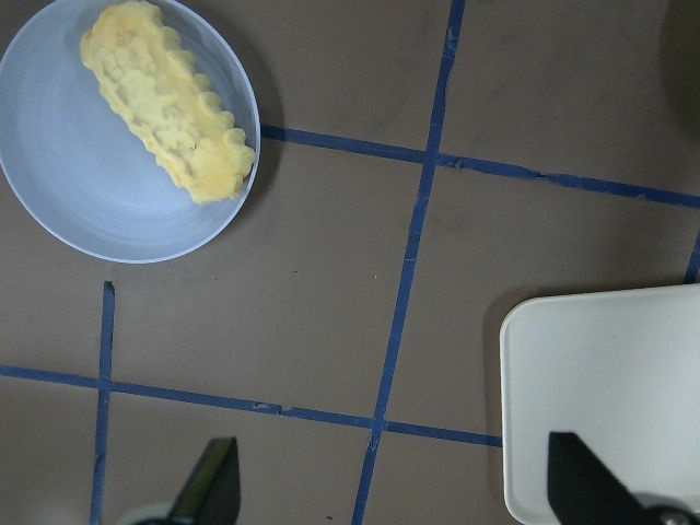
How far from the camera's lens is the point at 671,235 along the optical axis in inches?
16.42

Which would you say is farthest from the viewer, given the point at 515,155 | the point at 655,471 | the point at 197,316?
the point at 655,471

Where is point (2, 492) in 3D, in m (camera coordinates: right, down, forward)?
(-0.325, 0.214, 0.469)

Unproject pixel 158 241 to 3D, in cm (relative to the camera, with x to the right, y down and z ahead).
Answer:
(-15.5, -1.7, 40.6)

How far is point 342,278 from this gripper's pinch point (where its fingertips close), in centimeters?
26.9

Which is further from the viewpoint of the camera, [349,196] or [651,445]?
[651,445]

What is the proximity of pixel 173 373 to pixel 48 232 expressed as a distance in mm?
156

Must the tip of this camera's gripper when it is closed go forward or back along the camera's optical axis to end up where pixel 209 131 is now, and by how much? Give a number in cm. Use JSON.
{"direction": "forward", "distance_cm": 19.0}

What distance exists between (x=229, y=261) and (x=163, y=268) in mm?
55

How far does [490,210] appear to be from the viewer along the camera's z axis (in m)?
0.413

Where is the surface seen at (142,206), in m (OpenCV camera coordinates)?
(-0.169, -0.045, 0.409)

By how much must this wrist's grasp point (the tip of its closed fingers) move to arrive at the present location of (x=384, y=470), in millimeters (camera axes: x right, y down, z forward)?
(17, 132, 303)

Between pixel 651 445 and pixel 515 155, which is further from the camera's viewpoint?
pixel 651 445

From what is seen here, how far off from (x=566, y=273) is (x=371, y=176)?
0.182m

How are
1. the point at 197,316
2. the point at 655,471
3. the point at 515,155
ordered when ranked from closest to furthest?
the point at 515,155
the point at 197,316
the point at 655,471

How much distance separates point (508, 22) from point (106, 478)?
517 millimetres

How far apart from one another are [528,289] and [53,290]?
40.1 cm

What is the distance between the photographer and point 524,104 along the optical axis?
0.395m

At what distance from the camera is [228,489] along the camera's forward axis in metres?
0.133

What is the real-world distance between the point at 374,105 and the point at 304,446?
0.985 ft

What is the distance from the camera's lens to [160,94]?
1.137 ft

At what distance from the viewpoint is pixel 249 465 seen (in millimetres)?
461

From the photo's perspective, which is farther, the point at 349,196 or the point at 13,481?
the point at 13,481

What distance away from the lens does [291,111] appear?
0.396 m

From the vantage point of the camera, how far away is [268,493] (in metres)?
0.468

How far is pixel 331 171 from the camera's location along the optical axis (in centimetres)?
40.6

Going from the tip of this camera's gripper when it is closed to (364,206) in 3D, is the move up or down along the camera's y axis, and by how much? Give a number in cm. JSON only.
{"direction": "up", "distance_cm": 10.3}
